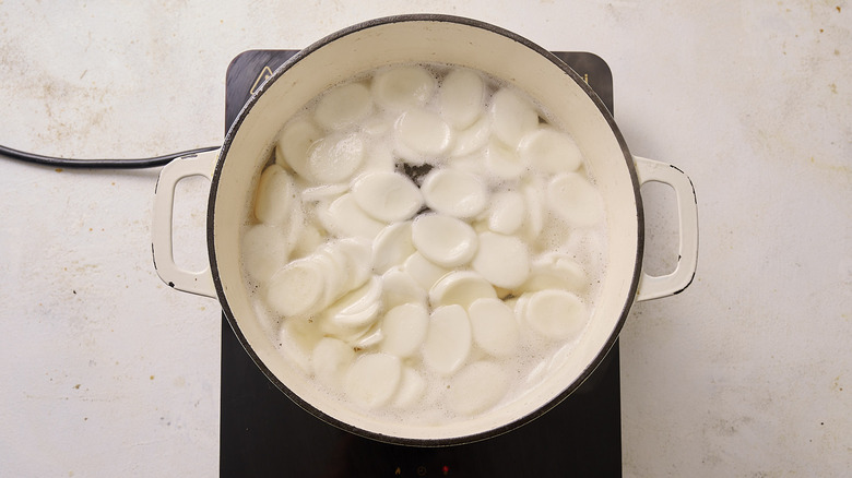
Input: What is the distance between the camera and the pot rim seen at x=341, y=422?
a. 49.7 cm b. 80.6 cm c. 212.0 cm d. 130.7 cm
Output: a
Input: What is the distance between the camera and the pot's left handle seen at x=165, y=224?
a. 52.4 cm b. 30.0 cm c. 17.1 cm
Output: a
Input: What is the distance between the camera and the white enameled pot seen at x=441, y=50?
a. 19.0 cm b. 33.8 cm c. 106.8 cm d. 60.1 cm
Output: d
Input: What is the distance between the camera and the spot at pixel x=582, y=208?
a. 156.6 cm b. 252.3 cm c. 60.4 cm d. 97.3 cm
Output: c
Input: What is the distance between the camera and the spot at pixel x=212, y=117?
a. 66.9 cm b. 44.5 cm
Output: a
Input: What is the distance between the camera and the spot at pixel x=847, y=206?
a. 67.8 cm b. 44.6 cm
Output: a
